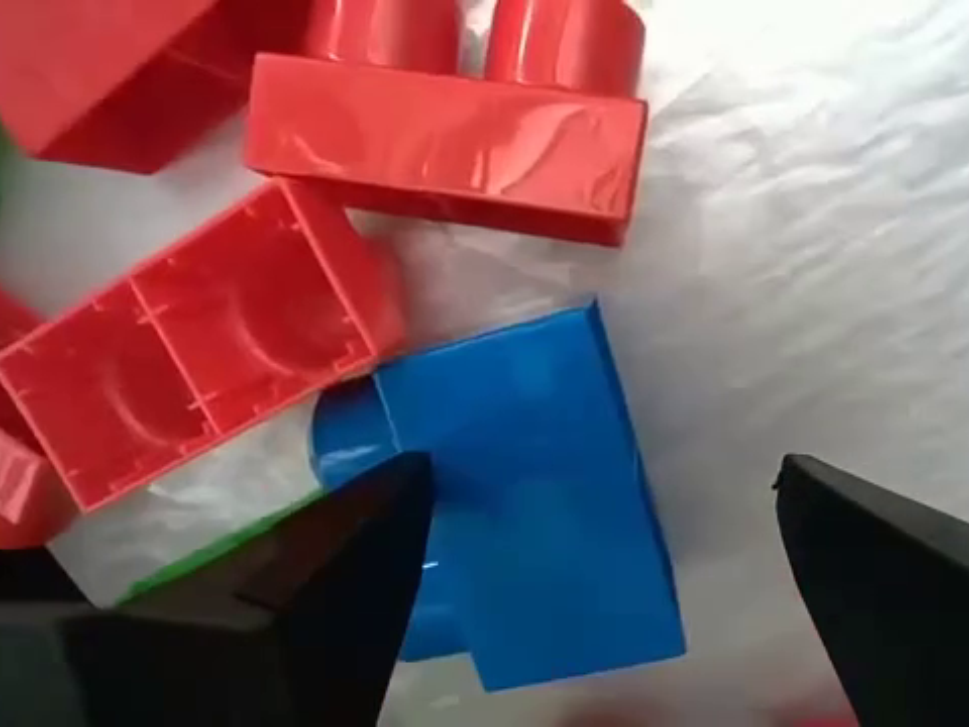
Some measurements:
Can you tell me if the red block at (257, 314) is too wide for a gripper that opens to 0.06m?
Nope
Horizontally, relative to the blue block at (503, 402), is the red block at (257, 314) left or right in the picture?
left
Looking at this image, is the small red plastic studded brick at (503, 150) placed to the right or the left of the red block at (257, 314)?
right
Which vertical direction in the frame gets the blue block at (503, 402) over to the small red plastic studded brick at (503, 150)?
up
